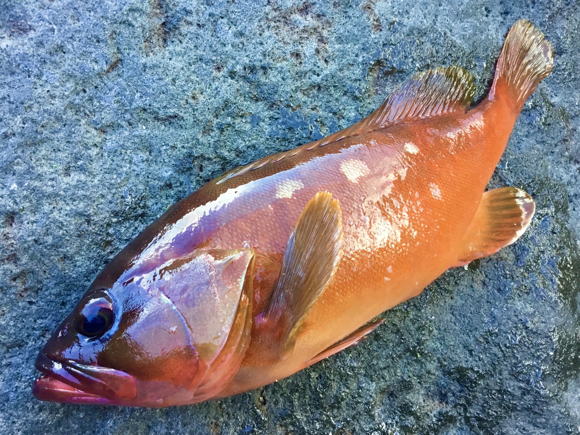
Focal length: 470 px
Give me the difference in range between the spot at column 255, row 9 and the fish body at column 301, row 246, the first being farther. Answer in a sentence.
It's 79 millimetres farther away.
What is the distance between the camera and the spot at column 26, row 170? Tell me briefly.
Looks like 283 millimetres.
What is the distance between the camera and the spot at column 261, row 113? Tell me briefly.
Maybe 317 millimetres.
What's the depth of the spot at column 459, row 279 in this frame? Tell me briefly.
320 millimetres or so.
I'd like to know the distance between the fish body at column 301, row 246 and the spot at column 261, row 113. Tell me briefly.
Approximately 120 millimetres.
